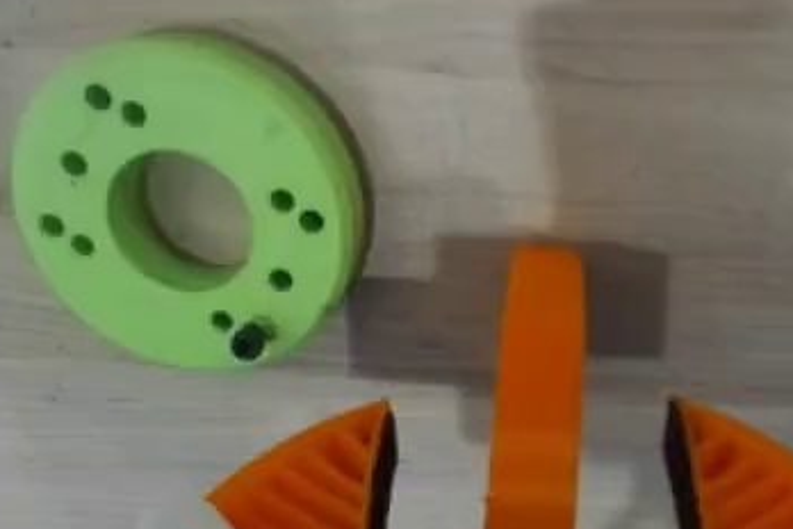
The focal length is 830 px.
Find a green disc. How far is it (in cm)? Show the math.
Location: (185, 94)
Edge pixels: (14, 200), (365, 200)
Span in pixels = 365 − 14 = 351 px
Physical span ≈ 9.0 cm
Depth = focal length × physical span / span in pixels = 830 × 9.0 / 351 = 21.3 cm
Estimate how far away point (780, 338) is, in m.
0.246
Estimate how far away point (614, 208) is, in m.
0.230
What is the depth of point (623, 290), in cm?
24.1
